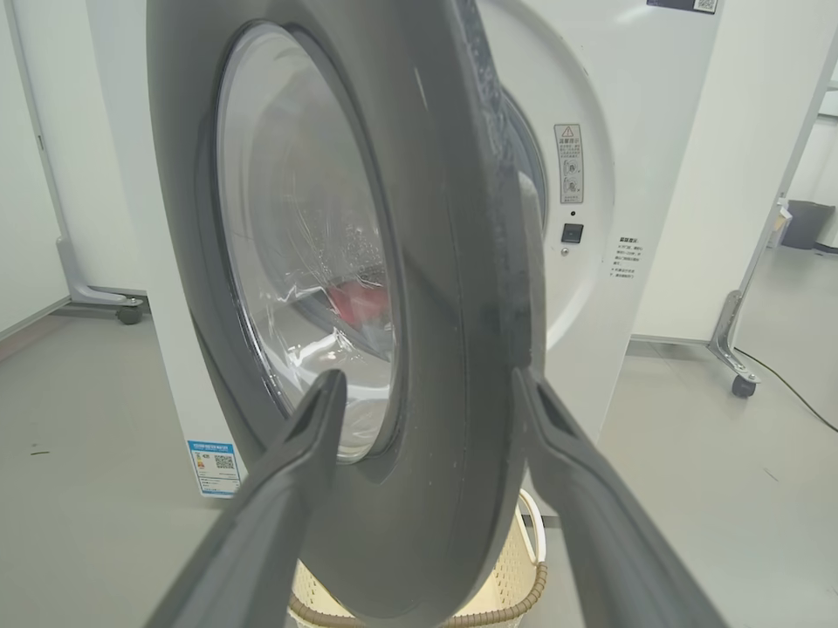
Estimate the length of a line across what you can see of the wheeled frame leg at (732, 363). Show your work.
True size ≈ 24.4 cm
Edge pixels: (722, 308), (739, 397)
Apparent size = √((739 − 722)² + (397 − 308)²) = 91 px
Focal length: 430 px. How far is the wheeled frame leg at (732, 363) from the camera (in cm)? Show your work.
Depth = focal length × true size / apparent size = 430 × 24.4 / 91 = 115.3 cm
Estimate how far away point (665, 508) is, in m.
0.71
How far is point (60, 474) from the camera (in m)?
0.68
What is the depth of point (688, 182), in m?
1.00
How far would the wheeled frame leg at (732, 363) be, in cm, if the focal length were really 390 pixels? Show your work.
Depth = focal length × true size / apparent size = 390 × 24.4 / 91 = 104.6 cm
